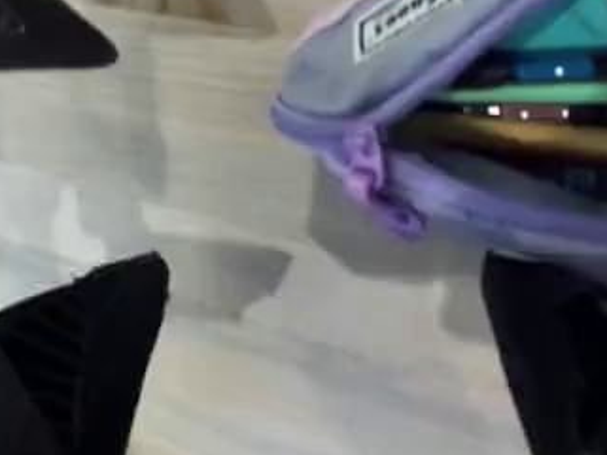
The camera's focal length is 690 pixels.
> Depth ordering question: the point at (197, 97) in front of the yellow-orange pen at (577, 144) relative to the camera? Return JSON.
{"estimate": false}
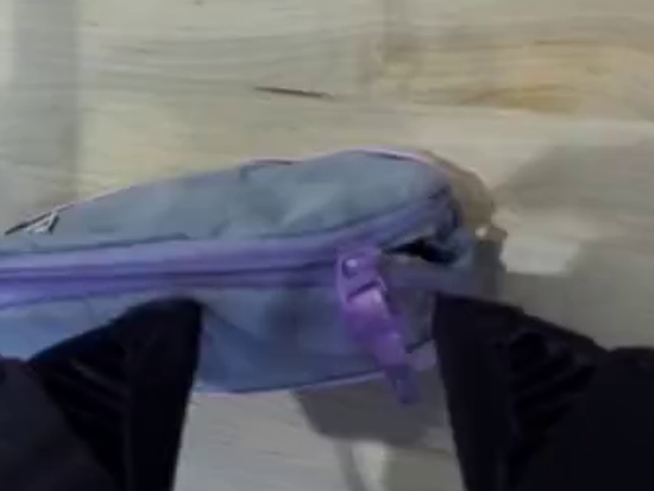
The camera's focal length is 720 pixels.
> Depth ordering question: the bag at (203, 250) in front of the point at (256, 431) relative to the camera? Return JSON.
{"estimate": true}
